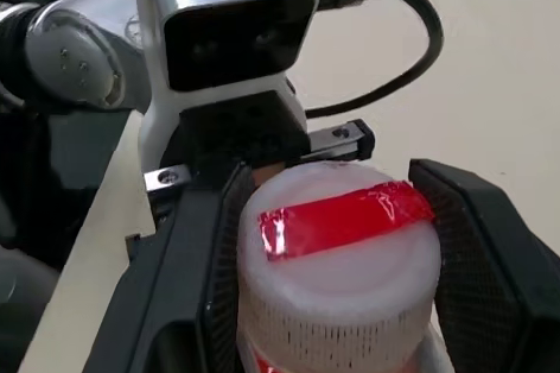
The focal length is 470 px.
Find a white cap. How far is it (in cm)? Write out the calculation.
Location: (337, 316)
Opposite edges: (240, 275), (438, 275)
Size in the image = 438 - 240 = 198 px
Actual size: about 3.3 cm
Distance = focal length * actual size / size in the image = 470 * 3.3 / 198 = 7.8 cm
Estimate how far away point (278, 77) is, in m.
0.17
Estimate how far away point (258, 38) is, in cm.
14.0
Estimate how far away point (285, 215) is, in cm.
8.2
